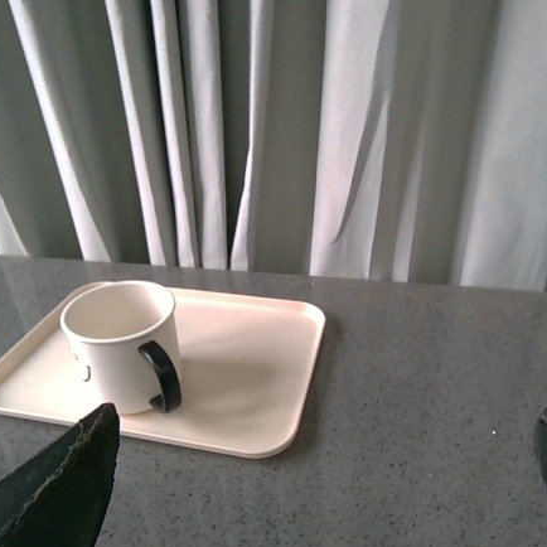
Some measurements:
Figure out the length of the mug.
A. 11.7 cm B. 33.4 cm C. 19.8 cm D. 56.5 cm
A
I'm about to grab the mug. How wide is it?
A. 4.0 cm B. 16.3 cm C. 8.0 cm
C
Camera-to-mug range?
A. 87.0 cm B. 188.7 cm C. 409.4 cm D. 40.1 cm
D
